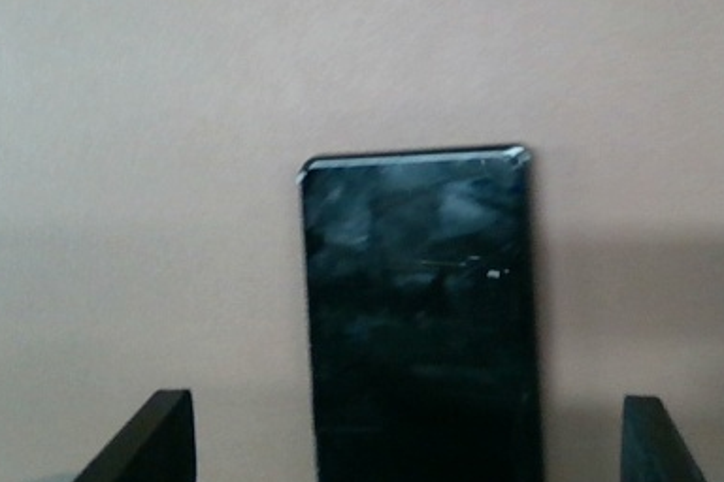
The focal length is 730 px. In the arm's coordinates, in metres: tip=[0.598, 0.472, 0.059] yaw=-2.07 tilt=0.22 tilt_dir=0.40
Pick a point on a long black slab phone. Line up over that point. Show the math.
Long black slab phone: pixel (421, 371)
Going straight down, the gripper lands at: (460, 346)
Error right in the picture ≈ -0.013 m
Error up in the picture ≈ -0.008 m
Picture right, in the arm's axes = (cos(yaw), sin(yaw)) = (cos(-2.07), sin(-2.07)) = (-0.479, -0.878)
Picture up, in the arm's axes = (-sin(yaw), cos(yaw)) = (0.878, -0.479)
Move = error right · picture right + error up · picture up = -0.013 · (-0.479, -0.878) + (-0.008) · (0.878, -0.479) = (-0.001, 0.015) m
New position = tip + move = (0.598, 0.472) + (-0.001, 0.015) = (0.597, 0.487) m
Length of the move = √((-0.001)² + 0.015²) = 0.015 m
Already lined up (within 0.02 m)? 0.015 < 0.02, so yes
